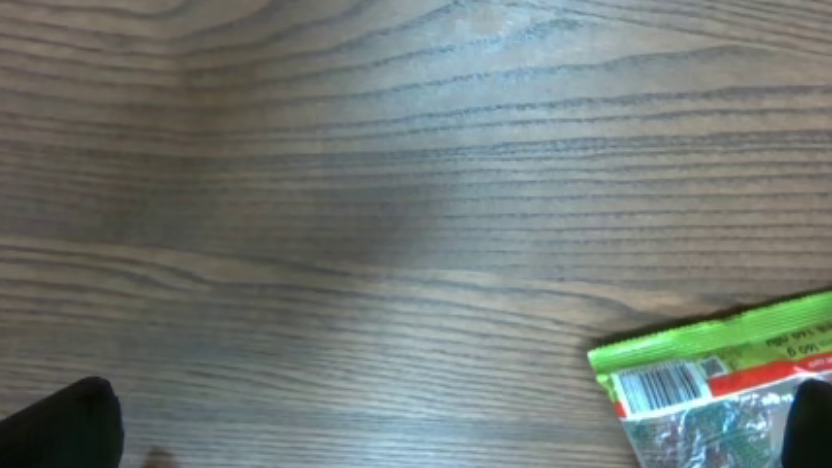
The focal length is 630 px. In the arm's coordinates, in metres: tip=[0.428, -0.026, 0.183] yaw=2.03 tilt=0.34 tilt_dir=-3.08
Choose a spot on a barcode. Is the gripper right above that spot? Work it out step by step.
Barcode: at (662, 385)
Going straight down, the gripper lands at: (382, 208)
Offset right in the picture: about 0.133 m
Offset up in the picture: about -0.086 m
Picture right, in the arm's axes = (cos(yaw), sin(yaw)) = (cos(2.03), sin(2.03)) = (-0.443, 0.896)
Picture up, in the arm's axes = (-sin(yaw), cos(yaw)) = (-0.896, -0.443)
Move = offset right * picture right + offset up * picture up = 0.133 * (-0.443, 0.896) + (-0.086) * (-0.896, -0.443) = (0.018, 0.157) m
Target = tip + move = (0.428, -0.026) + (0.018, 0.157) = (0.446, 0.131) m
Distance to move = sqrt(0.018^2 + 0.157^2) = 0.158 m
Lined up (within 0.02 m)? 0.158 >= 0.02, so no
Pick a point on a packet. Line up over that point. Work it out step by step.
Packet: at (701, 381)
Going straight down, the gripper lands at: (382, 208)
Offset right in the picture: about 0.151 m
Offset up in the picture: about -0.083 m
Picture right, in the arm's axes = (cos(yaw), sin(yaw)) = (cos(2.03), sin(2.03)) = (-0.443, 0.896)
Picture up, in the arm's axes = (-sin(yaw), cos(yaw)) = (-0.896, -0.443)
Move = offset right * picture right + offset up * picture up = 0.151 * (-0.443, 0.896) + (-0.083) * (-0.896, -0.443) = (0.007, 0.172) m
Target = tip + move = (0.428, -0.026) + (0.007, 0.172) = (0.435, 0.146) m
Distance to move = sqrt(0.007^2 + 0.172^2) = 0.172 m
Lined up already (within 0.02 m)? 0.172 >= 0.02, so no
